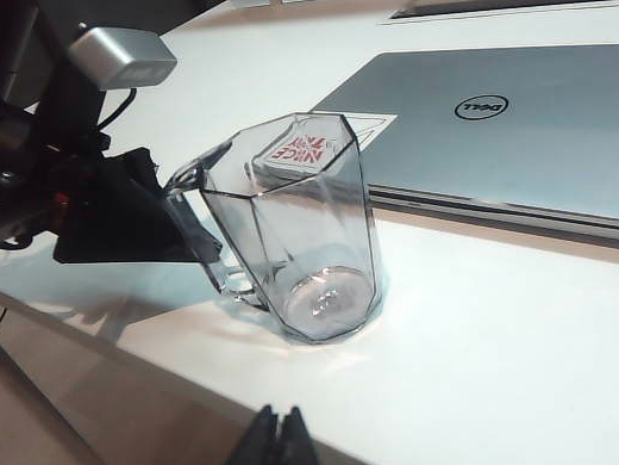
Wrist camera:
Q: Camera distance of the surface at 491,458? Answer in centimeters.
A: 21.5 centimeters
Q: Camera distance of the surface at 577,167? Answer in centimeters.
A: 31.5 centimeters
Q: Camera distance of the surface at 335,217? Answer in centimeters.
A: 25.7 centimeters
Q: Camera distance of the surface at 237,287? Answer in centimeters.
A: 34.9 centimeters
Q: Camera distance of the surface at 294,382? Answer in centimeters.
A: 27.6 centimeters
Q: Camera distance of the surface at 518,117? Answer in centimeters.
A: 37.9 centimeters
